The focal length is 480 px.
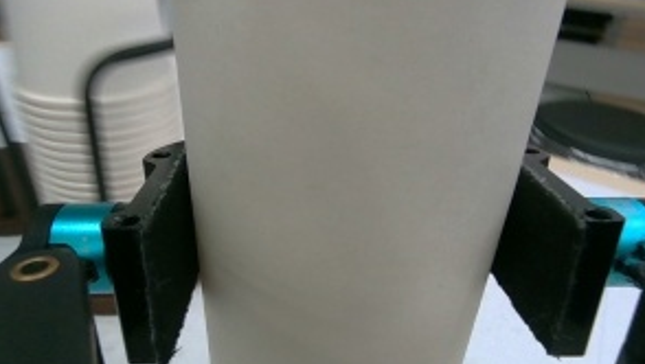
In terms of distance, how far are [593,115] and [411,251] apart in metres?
1.130

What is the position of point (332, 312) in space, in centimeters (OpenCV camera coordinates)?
(0.2, 2.1, 7.5)

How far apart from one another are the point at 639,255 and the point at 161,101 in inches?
7.53

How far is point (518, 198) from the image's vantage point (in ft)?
0.299

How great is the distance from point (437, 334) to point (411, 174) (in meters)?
0.035

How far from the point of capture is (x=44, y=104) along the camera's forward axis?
0.625 ft

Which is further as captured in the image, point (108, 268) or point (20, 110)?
point (20, 110)

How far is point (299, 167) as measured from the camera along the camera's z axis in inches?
2.58

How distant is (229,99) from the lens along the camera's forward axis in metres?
0.067

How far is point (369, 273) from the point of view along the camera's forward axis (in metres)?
0.072

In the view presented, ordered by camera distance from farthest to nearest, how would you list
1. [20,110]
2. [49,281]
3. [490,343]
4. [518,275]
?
[490,343] → [20,110] → [518,275] → [49,281]

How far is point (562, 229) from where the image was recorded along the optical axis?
7.8 centimetres

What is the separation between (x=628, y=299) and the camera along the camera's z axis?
271mm

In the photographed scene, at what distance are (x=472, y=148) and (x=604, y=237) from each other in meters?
0.026

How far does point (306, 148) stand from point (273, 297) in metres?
0.027

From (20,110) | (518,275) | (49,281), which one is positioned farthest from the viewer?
(20,110)

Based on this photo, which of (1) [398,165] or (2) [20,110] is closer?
(1) [398,165]

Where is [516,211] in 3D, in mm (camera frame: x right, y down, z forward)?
(37, 6, 92)

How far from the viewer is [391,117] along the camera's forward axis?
62mm

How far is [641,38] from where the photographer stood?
1.765m

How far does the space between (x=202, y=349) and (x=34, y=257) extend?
16.3 centimetres

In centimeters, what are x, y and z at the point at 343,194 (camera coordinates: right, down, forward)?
(0.3, 0.2, 6.6)

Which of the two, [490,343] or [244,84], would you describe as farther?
[490,343]
